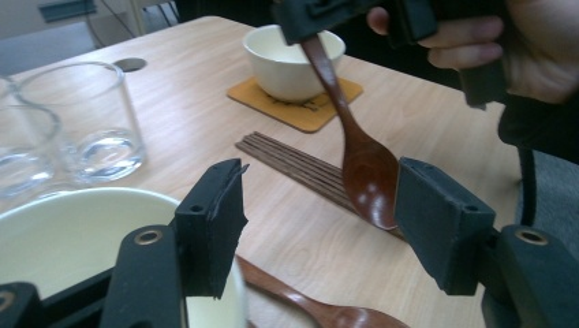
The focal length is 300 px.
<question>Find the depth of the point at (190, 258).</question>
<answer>About 2.5 inches from the camera.</answer>
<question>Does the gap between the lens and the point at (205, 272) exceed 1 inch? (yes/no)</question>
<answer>yes</answer>
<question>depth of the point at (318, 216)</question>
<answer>9.9 inches from the camera.</answer>
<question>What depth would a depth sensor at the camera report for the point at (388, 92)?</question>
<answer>It's 16.4 inches away.</answer>
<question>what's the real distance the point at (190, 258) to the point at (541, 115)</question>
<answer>Roughly 10.3 inches in a straight line.</answer>
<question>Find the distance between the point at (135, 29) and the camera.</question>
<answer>57.8 inches, roughly.</answer>
